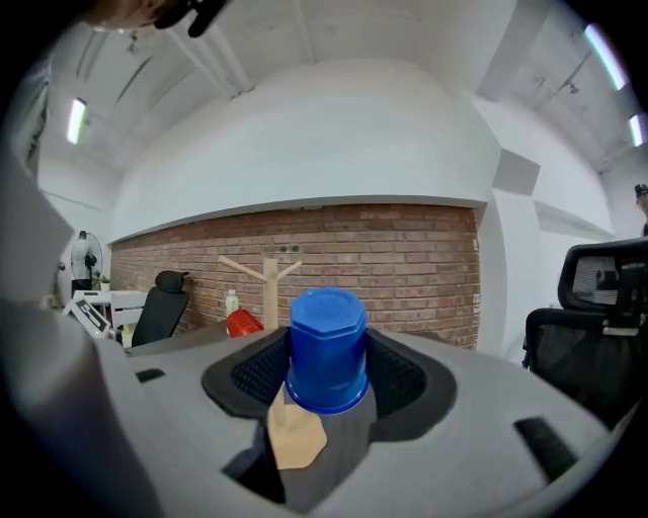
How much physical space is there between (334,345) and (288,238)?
32.03 inches

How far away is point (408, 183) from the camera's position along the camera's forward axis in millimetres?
639

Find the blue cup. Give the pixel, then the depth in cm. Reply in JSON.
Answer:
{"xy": [326, 349], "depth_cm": 8.5}

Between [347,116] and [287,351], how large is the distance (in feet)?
3.678

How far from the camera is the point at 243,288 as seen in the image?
867mm

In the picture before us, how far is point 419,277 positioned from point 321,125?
3.366 ft

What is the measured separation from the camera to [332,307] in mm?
101

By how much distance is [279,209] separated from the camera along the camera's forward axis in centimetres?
88.8

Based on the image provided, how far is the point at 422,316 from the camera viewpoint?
68.2 cm

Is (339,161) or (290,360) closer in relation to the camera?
(290,360)

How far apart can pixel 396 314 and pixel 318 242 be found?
1.828 ft

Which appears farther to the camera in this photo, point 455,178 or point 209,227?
point 209,227

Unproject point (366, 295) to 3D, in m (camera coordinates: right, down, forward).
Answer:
(0.212, 0.207, 0.747)

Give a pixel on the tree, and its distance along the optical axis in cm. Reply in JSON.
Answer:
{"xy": [268, 283], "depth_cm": 21.3}

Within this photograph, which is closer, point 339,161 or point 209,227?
point 339,161

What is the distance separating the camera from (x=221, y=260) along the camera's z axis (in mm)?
155

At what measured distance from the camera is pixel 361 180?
680 millimetres

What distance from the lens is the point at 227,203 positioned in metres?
0.803

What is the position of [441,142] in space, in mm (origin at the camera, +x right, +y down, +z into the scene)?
(669, -645, 620)
